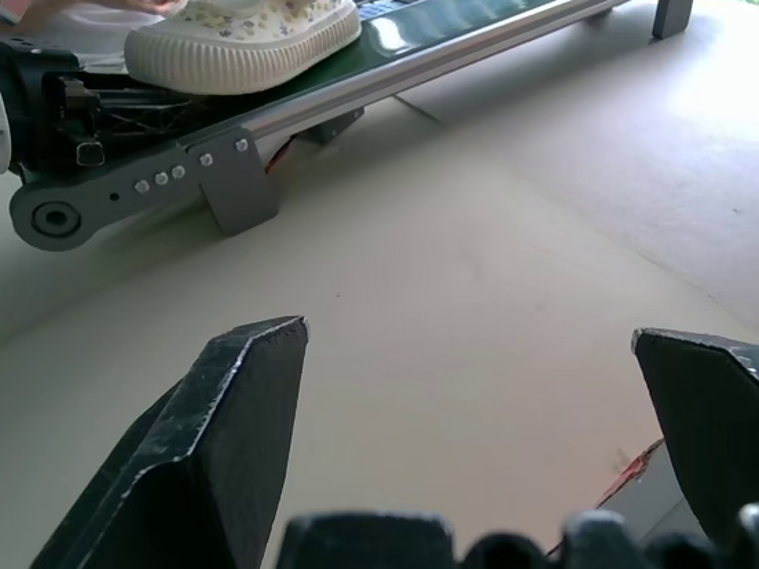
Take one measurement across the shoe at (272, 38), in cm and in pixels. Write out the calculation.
True size ≈ 14.4 cm
Opposite edges: (128, 38), (356, 38)
Apparent size = 356 − 128 = 228 px
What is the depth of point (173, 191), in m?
0.30
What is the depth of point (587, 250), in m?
0.29
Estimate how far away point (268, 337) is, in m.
0.08
